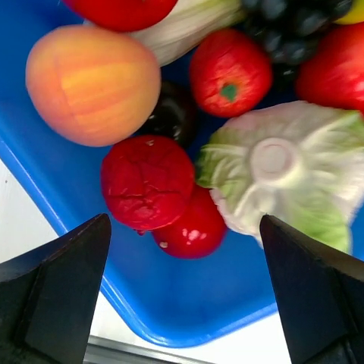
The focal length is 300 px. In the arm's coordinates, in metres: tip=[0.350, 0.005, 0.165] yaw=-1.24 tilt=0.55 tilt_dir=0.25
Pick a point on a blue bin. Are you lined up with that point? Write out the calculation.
Blue bin: pixel (175, 303)
Where the gripper would land: (184, 190)
Gap right in the picture ≈ -0.007 m
Gap up in the picture ≈ -0.096 m
Picture right, in the arm's axes = (cos(yaw), sin(yaw)) = (cos(-1.24), sin(-1.24)) = (0.325, -0.946)
Picture up, in the arm's axes = (-sin(yaw), cos(yaw)) = (0.946, 0.325)
Move = gap right × picture right + gap up × picture up = -0.007 × (0.325, -0.946) + (-0.096) × (0.946, 0.325) = (-0.093, -0.025) m
New position = tip + move = (0.350, 0.005) + (-0.093, -0.025) = (0.257, -0.020) m
Distance to move = √((-0.093)² + (-0.025)²) = 0.096 m
Lined up (within 0.02 m)? 0.096 ≥ 0.02, so no
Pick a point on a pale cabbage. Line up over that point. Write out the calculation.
Pale cabbage: pixel (289, 171)
Where the gripper would land: (184, 190)
Gap right in the picture ≈ 0.065 m
Gap up in the picture ≈ 0.016 m
Picture right, in the arm's axes = (cos(yaw), sin(yaw)) = (cos(-1.24), sin(-1.24)) = (0.325, -0.946)
Picture up, in the arm's axes = (-sin(yaw), cos(yaw)) = (0.946, 0.325)
Move = gap right × picture right + gap up × picture up = 0.065 × (0.325, -0.946) + 0.016 × (0.946, 0.325) = (0.036, -0.056) m
New position = tip + move = (0.350, 0.005) + (0.036, -0.056) = (0.386, -0.051) m
Distance to move = √(0.036² + (-0.056)²) = 0.067 m
Already lined up (within 0.02 m)? 0.067 ≥ 0.02, so no
